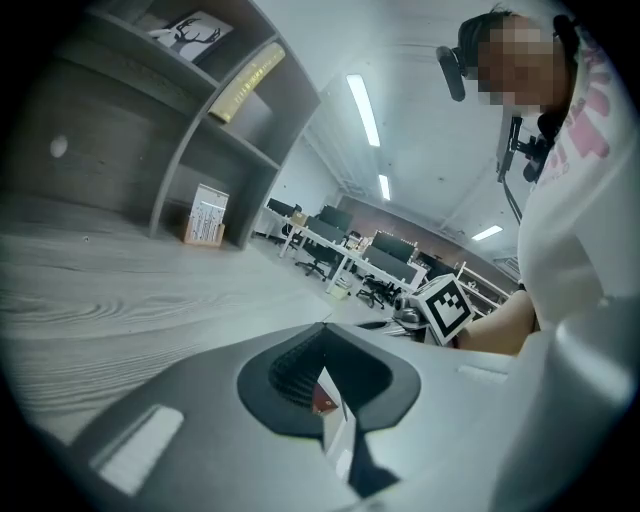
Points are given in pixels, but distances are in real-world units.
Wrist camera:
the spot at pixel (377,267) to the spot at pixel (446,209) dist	2.89 m.
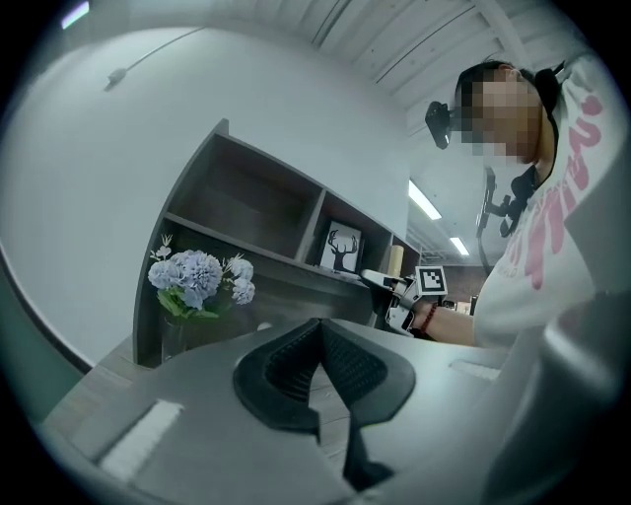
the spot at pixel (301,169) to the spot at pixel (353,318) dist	0.60 m.
